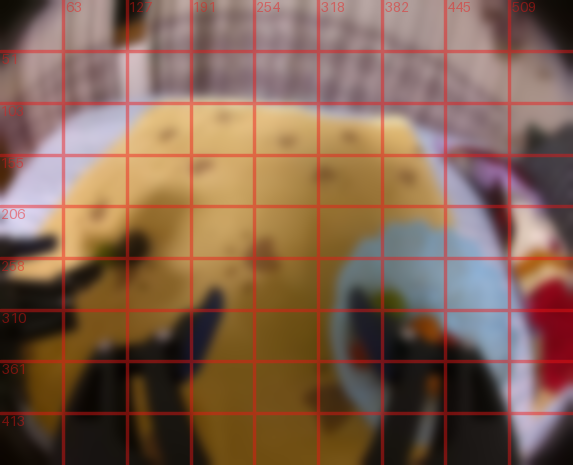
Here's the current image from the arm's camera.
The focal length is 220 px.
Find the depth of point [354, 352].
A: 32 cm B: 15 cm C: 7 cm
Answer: B: 15 cm
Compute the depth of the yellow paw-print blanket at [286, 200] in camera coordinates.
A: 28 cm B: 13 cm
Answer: A: 28 cm
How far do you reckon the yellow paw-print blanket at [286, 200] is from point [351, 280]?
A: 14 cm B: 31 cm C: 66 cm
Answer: A: 14 cm
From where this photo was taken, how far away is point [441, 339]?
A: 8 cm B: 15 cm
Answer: B: 15 cm
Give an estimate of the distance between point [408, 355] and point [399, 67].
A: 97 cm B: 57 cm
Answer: A: 97 cm
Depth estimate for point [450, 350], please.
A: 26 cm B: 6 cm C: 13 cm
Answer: B: 6 cm
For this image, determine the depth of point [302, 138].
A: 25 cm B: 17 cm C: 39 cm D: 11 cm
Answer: C: 39 cm
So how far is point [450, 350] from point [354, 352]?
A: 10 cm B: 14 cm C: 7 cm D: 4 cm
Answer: A: 10 cm
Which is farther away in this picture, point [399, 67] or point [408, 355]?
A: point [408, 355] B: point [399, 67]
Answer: B: point [399, 67]
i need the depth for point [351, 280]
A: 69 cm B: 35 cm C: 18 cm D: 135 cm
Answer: C: 18 cm
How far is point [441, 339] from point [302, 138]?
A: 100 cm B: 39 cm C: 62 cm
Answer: B: 39 cm
